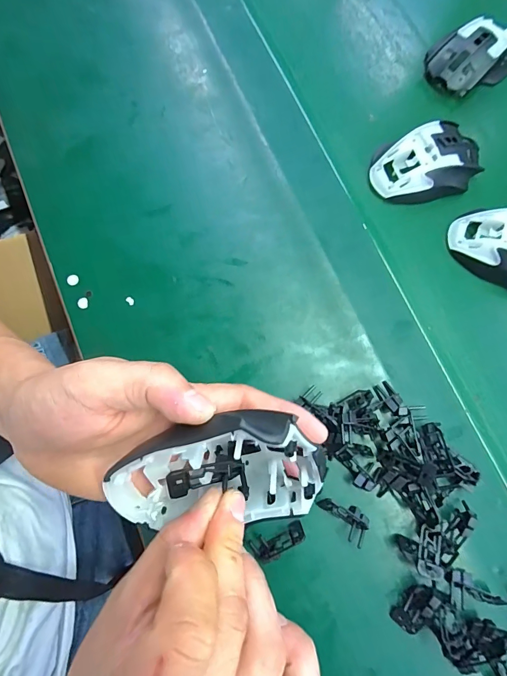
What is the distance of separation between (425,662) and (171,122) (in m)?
0.539

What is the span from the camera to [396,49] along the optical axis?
429mm

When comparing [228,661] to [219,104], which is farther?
[219,104]

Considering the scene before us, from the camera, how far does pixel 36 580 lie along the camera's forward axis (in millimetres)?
297

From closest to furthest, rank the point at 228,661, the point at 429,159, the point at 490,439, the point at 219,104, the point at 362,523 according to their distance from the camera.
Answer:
the point at 228,661
the point at 362,523
the point at 490,439
the point at 429,159
the point at 219,104

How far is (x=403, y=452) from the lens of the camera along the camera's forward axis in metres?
0.301

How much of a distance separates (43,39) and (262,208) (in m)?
0.319

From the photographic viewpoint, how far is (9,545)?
0.970 feet

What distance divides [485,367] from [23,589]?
446 millimetres

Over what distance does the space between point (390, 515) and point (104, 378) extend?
260 millimetres

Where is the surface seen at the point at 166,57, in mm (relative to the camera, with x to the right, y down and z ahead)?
(-96, -310, 414)

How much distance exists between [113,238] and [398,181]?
0.947 ft

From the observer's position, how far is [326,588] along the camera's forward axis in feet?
0.945

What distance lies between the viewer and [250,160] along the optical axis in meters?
0.383

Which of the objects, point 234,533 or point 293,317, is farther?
point 293,317

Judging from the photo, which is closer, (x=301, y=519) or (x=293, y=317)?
(x=301, y=519)

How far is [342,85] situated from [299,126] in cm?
8.4

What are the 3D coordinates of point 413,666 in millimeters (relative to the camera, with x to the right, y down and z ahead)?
(123, 252, 275)

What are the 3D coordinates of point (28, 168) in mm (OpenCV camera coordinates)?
(-224, -168, 369)

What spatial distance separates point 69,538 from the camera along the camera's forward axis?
13.09 inches

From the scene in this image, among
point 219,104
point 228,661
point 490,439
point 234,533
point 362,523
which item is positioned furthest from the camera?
point 219,104

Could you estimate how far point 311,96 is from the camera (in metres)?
0.411

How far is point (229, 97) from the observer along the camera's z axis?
15.80 inches
